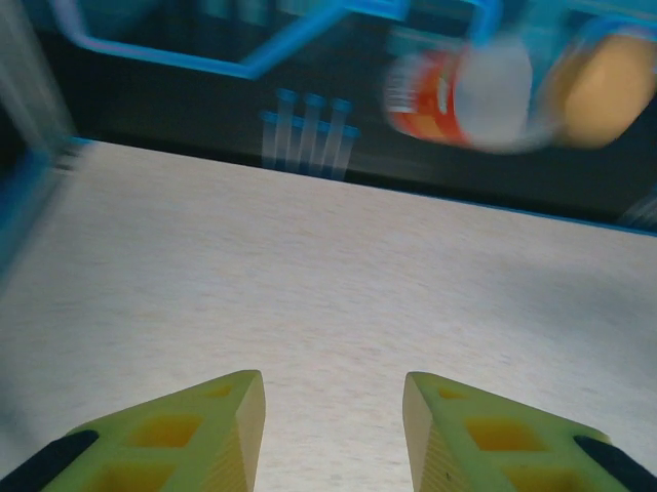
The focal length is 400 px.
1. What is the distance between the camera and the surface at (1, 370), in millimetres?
398 millimetres
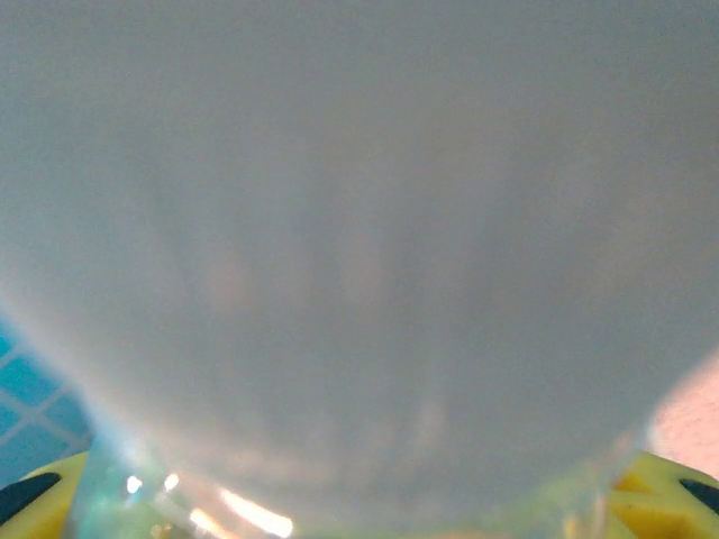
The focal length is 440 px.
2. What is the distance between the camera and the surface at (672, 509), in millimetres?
55 millimetres
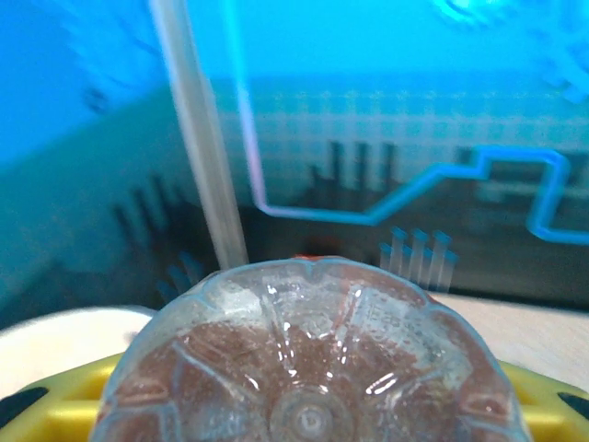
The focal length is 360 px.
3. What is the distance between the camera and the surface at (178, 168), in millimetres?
589 millimetres
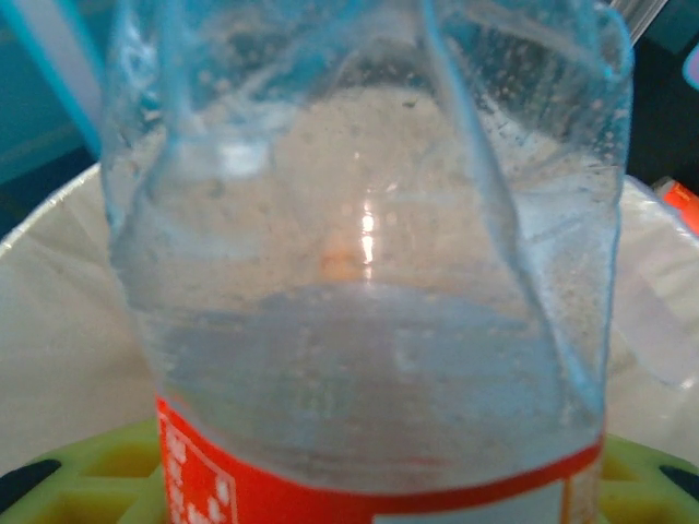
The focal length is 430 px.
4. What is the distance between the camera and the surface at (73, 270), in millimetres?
150 millimetres
